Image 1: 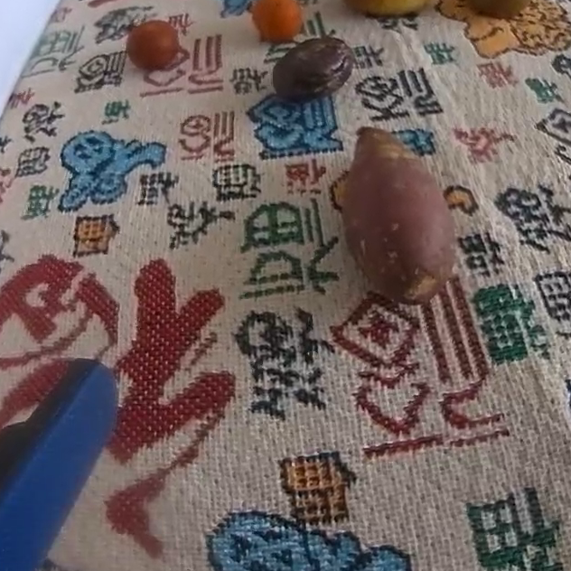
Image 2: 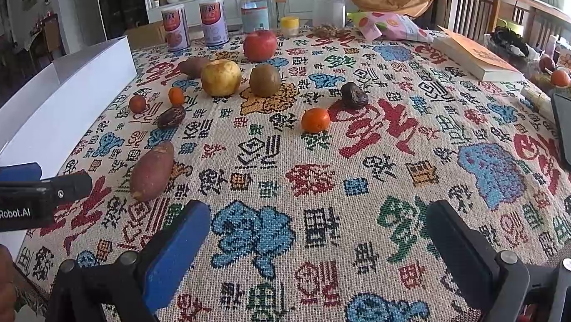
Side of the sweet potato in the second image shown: left.
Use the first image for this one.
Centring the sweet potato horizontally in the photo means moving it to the left.
